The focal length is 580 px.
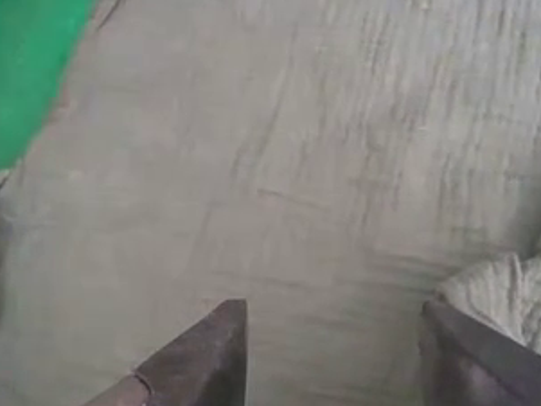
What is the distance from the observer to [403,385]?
0.231 metres

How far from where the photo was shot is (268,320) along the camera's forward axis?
0.790 feet

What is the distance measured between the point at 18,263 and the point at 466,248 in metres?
0.192

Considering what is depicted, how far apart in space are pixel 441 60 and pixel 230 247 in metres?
0.127

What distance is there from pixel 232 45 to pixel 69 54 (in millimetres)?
78

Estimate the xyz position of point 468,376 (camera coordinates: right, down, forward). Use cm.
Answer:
(2.7, 2.4, 8.0)

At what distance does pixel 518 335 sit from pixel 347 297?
67mm

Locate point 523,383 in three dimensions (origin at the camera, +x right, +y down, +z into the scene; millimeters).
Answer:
(31, 22, 71)

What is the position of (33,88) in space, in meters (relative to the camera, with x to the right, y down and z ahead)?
(-0.112, -0.054, 0.274)

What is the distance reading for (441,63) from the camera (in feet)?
0.875

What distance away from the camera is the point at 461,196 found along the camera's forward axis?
249 mm

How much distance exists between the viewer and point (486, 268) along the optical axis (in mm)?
230

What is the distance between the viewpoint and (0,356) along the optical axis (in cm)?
24.2

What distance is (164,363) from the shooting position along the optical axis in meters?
0.076

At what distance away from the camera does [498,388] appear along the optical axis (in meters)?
0.072

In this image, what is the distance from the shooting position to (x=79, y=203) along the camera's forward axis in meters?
0.257

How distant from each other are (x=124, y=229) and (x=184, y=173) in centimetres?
3.6

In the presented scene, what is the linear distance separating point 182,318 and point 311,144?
9.4 centimetres
